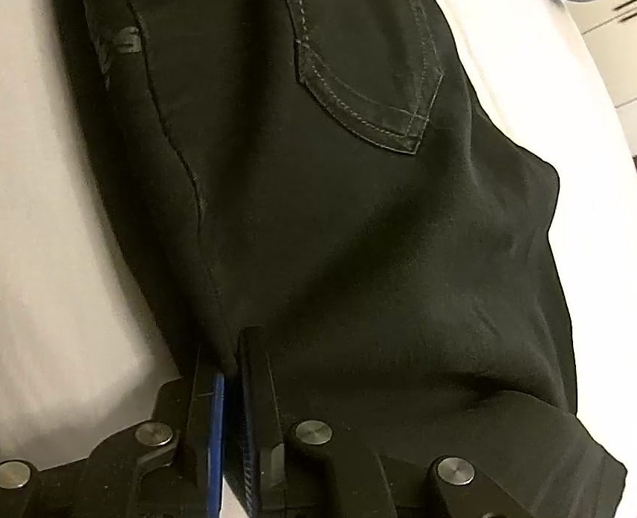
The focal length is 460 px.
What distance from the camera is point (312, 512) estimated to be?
0.242ft

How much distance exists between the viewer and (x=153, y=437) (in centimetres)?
7.6

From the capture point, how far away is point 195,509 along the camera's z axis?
0.069m

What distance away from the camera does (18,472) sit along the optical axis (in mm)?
62

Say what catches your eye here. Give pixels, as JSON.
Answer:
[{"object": "black denim pants", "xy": [301, 103]}, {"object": "stitched back pocket", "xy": [346, 29]}]

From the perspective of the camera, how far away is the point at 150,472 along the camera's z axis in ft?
0.241
